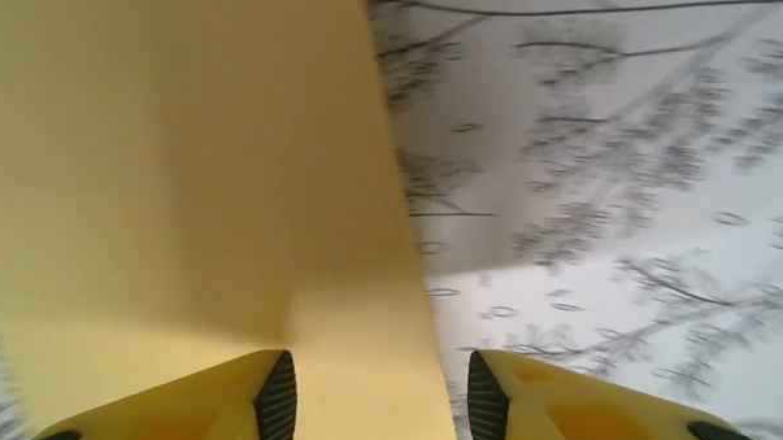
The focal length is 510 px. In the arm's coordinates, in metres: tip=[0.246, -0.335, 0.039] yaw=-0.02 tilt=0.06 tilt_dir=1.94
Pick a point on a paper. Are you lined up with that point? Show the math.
Paper: pixel (178, 192)
Spot straight below the gripper: (382, 303)
Error right in the image ≈ -0.043 m
Error up in the image ≈ 0.027 m
Image right, in the arm's axes = (cos(yaw), sin(yaw)) = (cos(-0.02), sin(-0.02)) = (1.000, -0.020)
Image up, in the arm's axes = (-sin(yaw), cos(yaw)) = (0.020, 1.000)
Move = error right × image right + error up × image up = -0.043 × (1.000, -0.020) + 0.027 × (0.020, 1.000) = (-0.042, 0.028) m
New position = tip + move = (0.246, -0.335) + (-0.042, 0.028) = (0.204, -0.307) m
Distance to move = √((-0.042)² + 0.028²) = 0.050 m
Lined up (within 0.02 m)? 0.050 ≥ 0.02, so no
